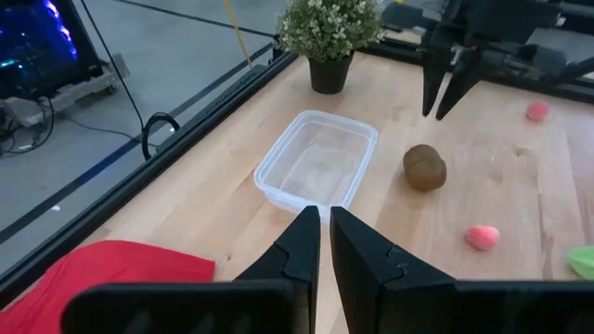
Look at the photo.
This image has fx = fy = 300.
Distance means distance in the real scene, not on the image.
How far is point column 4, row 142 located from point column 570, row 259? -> 253.4 cm
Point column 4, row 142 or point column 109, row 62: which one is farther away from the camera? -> point column 109, row 62
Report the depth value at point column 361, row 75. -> 64.1 cm
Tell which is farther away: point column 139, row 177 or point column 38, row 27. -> point column 38, row 27
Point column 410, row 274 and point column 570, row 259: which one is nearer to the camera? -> point column 410, row 274
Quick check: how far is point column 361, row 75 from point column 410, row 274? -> 63.1 cm
